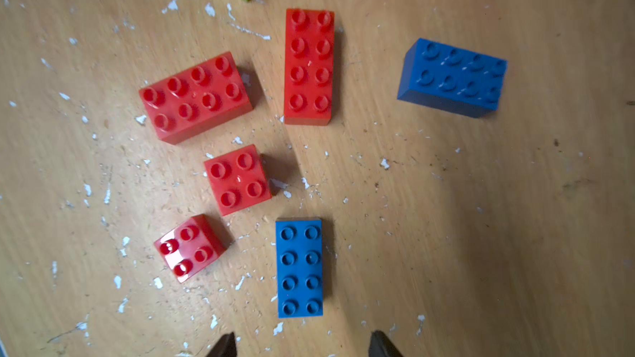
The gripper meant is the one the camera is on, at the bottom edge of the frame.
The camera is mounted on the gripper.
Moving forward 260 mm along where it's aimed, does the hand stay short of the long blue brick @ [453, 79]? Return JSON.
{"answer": false}
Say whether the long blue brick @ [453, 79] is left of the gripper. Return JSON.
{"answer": false}
